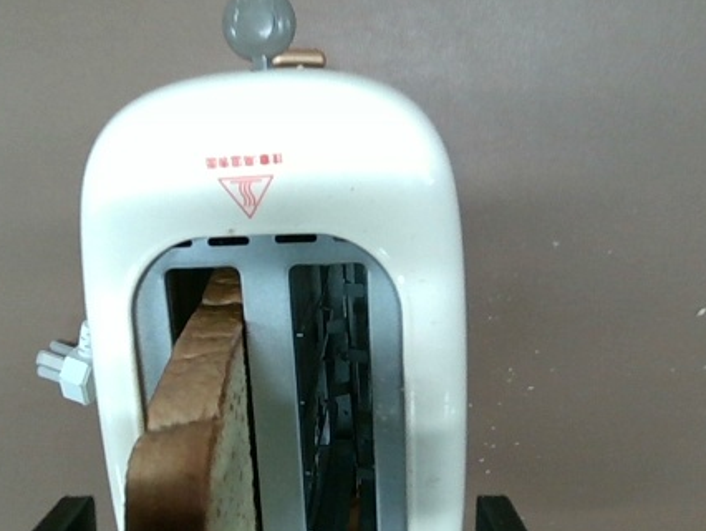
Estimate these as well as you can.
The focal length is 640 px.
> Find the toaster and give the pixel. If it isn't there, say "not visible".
(x=274, y=193)
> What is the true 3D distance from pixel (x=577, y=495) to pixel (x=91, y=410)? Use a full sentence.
The direct distance between pixel (x=577, y=495) and pixel (x=91, y=410) works out to 30.4 centimeters.
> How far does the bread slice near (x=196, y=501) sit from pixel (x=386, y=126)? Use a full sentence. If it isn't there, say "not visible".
The actual distance between pixel (x=386, y=126) and the bread slice near (x=196, y=501) is close to 11.7 centimeters.
